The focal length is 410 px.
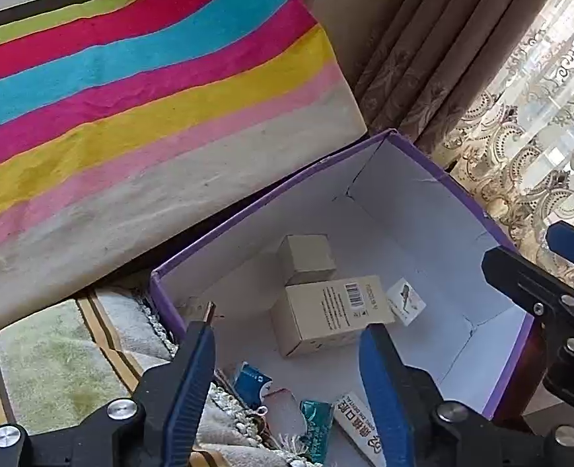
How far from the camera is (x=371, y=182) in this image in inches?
18.10

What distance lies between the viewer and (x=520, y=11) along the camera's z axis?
2.275 feet

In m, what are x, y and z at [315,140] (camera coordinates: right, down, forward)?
(0.026, -0.085, 0.368)

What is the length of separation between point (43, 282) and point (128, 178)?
10.0cm

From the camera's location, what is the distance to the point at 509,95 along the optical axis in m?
0.935

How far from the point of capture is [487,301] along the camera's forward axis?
42.4cm

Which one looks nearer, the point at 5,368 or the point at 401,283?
the point at 5,368

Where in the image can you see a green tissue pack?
(316,421)

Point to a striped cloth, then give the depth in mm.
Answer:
(80, 47), 342 mm

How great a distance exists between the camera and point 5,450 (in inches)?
2.25

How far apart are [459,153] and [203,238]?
108.6cm

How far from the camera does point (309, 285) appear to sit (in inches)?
13.72

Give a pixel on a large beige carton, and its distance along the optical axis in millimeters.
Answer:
(331, 315), 340 millimeters

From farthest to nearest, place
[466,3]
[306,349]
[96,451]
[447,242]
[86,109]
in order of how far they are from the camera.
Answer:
[466,3] > [447,242] > [306,349] > [86,109] > [96,451]

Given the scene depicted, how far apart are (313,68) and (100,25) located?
0.793ft

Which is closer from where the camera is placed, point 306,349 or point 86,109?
point 86,109

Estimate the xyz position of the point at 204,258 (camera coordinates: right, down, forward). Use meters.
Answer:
(-0.061, 0.018, 0.295)

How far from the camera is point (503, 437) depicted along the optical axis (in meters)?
0.069

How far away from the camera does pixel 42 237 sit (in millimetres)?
233

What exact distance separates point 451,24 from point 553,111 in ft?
1.126
